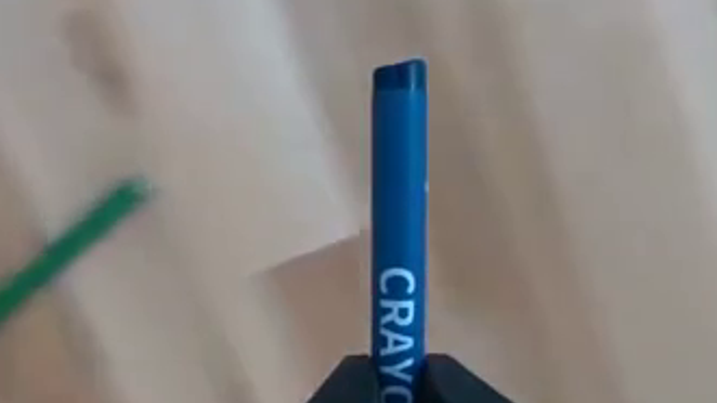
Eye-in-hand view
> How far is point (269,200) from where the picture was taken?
7.8 inches.
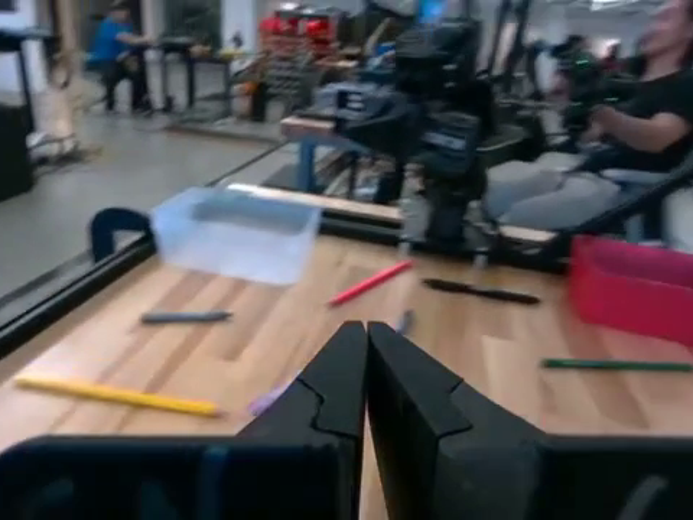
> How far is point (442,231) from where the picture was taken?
27.2 inches.
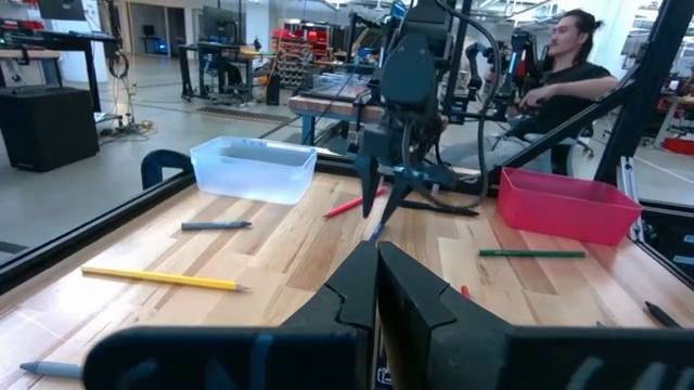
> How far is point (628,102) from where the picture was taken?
23.4 inches.
